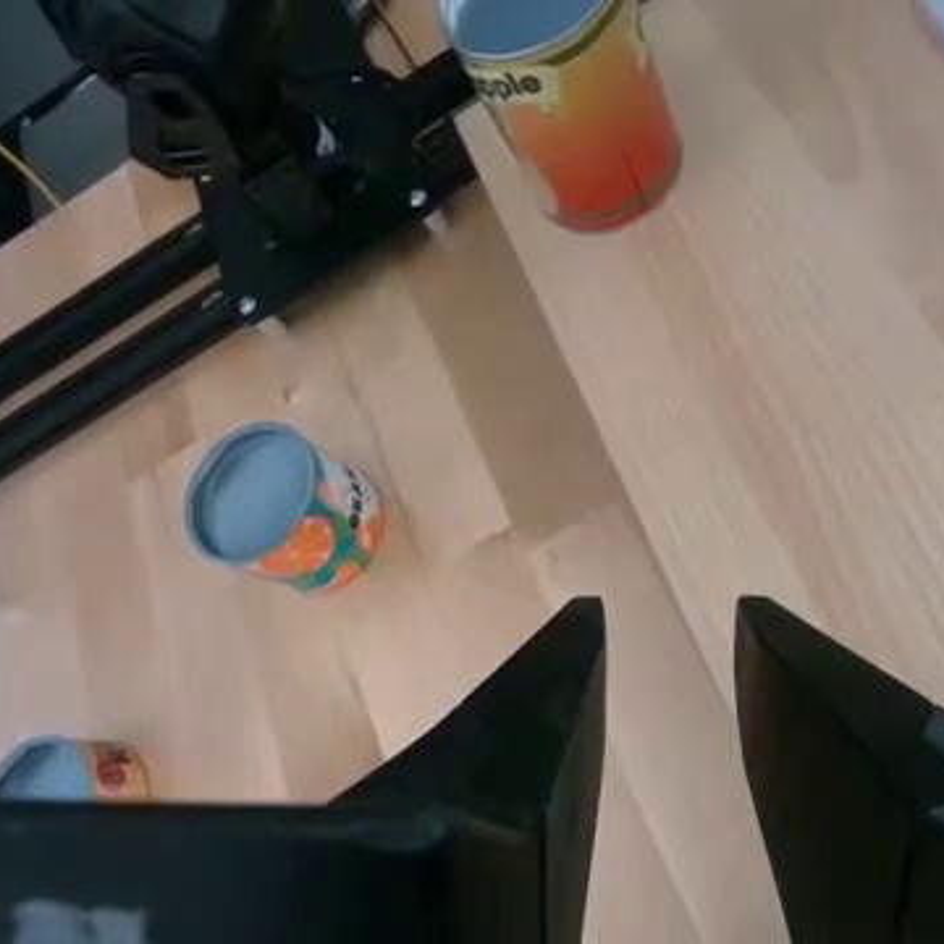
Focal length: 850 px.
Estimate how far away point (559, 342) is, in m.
0.349
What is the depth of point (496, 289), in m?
0.425
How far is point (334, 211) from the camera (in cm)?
43.2
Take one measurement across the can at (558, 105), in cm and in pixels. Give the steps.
Physical size ≈ 6.1 cm
Opposite edges: (499, 123), (657, 76)
Apparent size = sqrt((657 - 499)^2 + (123 - 76)^2) = 165 px
